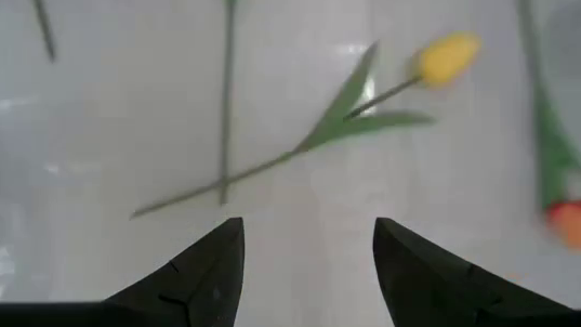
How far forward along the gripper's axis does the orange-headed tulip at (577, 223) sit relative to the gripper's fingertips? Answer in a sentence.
Along where the gripper points, the separation between its tips and the orange-headed tulip at (577, 223) is 0.170 meters.
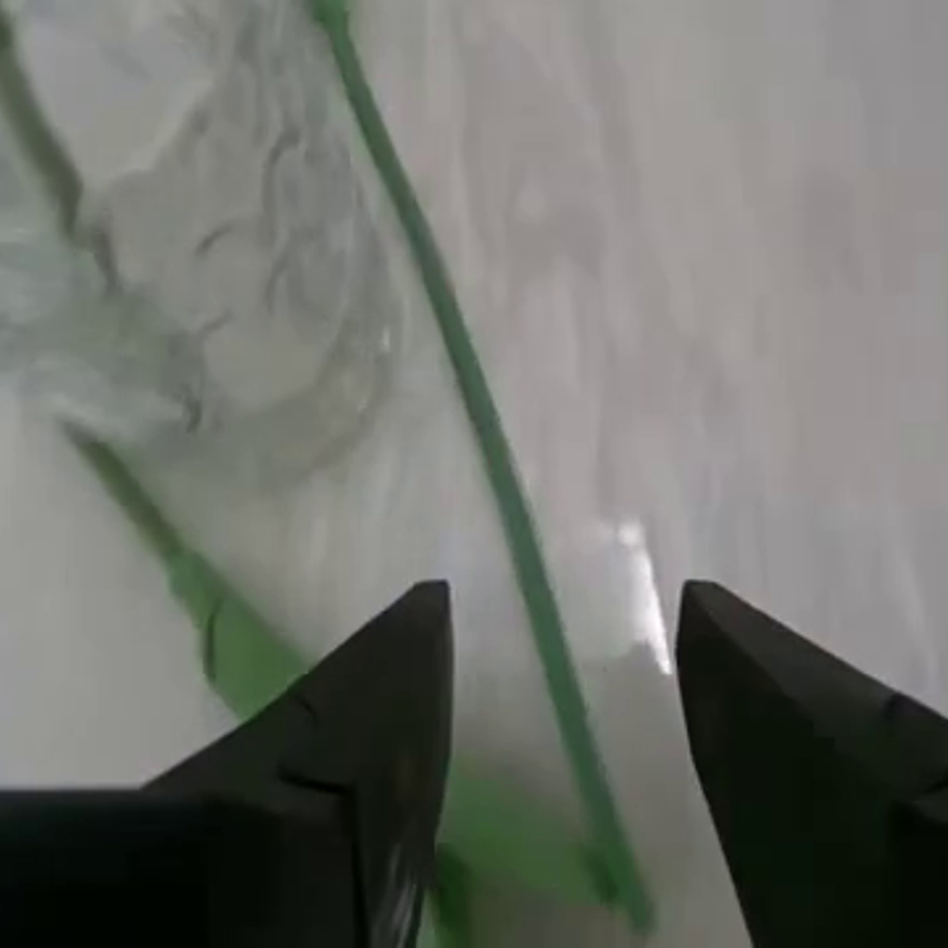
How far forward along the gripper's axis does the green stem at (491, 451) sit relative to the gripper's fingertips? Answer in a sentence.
Along where the gripper points, the separation between its tips and the green stem at (491, 451) is 0.054 meters.
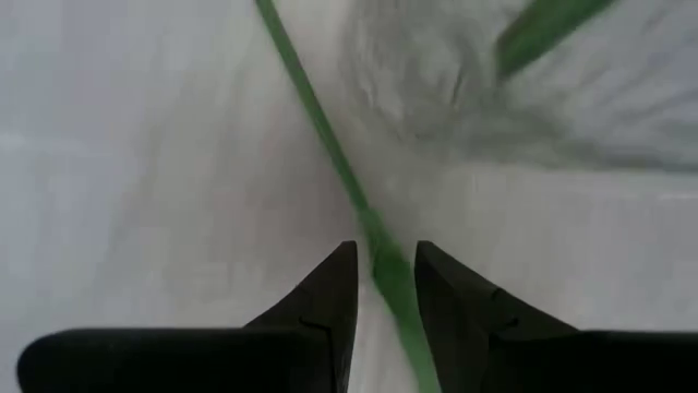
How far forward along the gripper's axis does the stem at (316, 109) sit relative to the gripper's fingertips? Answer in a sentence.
Along where the gripper points, the separation between its tips and the stem at (316, 109) is 0.023 meters.
